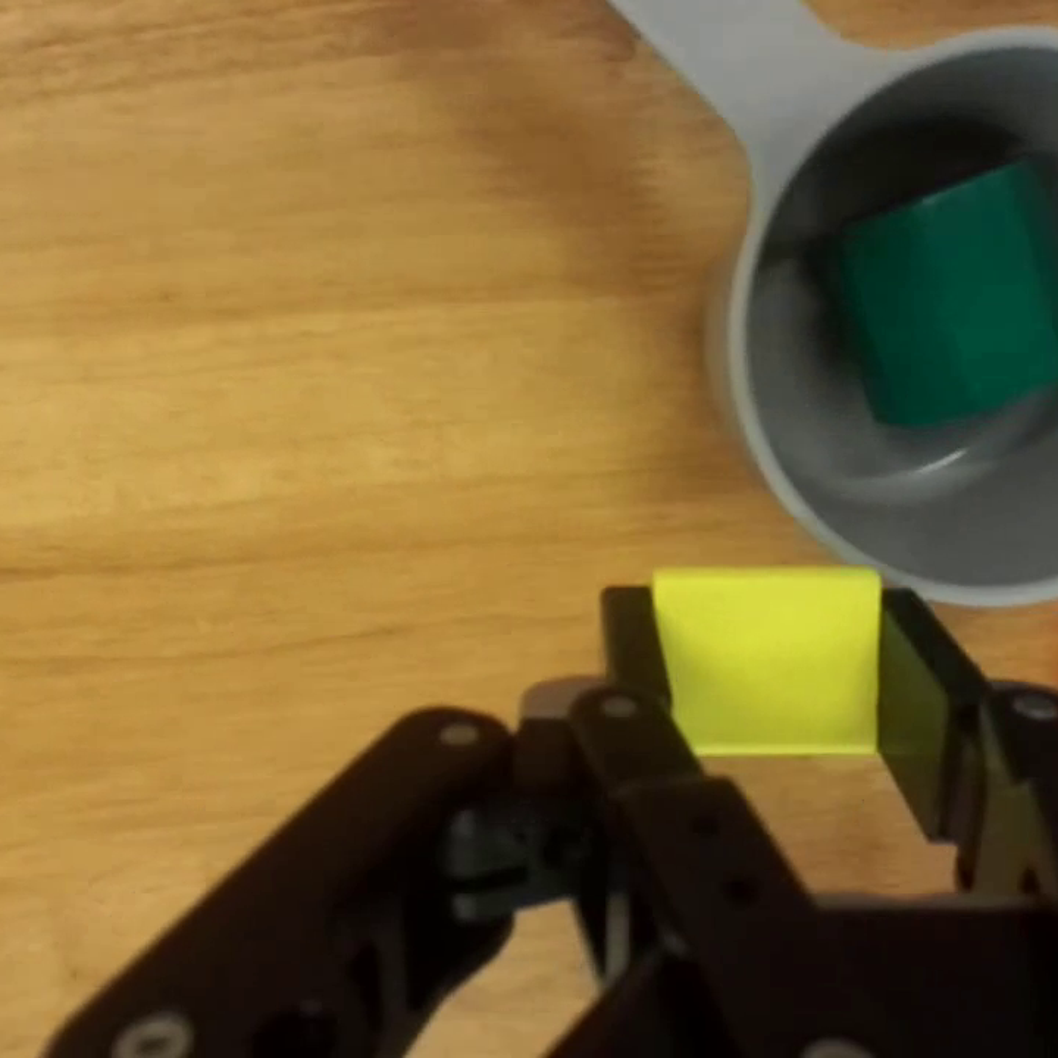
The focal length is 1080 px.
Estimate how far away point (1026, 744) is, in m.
0.117
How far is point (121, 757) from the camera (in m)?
0.228
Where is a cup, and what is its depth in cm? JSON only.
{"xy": [1005, 504], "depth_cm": 20.3}
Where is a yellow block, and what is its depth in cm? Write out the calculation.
Pixel: (764, 629)
Endpoints: (767, 567), (767, 754)
Size in the image = 754 - 567 = 187 px
Actual size: about 2.8 cm
Distance = focal length * actual size / size in the image = 1080 * 2.8 / 187 = 16.2 cm
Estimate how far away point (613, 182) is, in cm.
21.2
